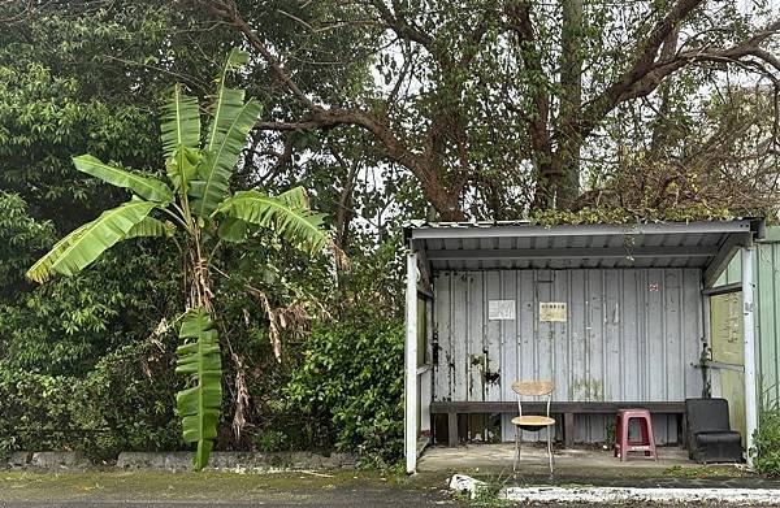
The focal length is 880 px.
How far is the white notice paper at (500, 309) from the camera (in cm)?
1093.0
